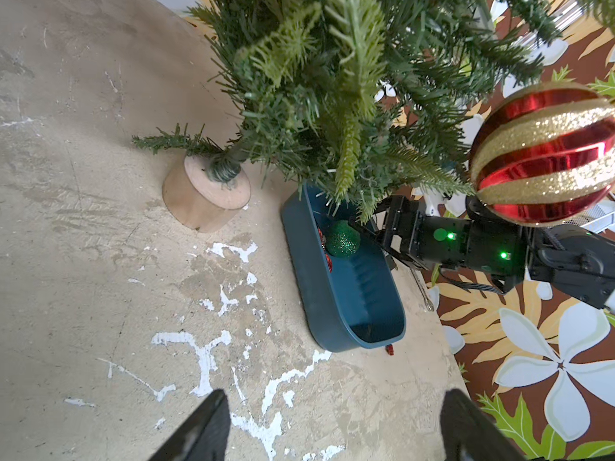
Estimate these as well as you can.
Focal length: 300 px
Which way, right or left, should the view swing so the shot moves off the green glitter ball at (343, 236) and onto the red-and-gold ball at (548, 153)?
right
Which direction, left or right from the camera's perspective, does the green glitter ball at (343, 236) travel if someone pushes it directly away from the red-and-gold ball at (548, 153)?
left
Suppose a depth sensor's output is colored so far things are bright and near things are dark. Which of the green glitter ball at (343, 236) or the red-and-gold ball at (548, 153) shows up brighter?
the green glitter ball
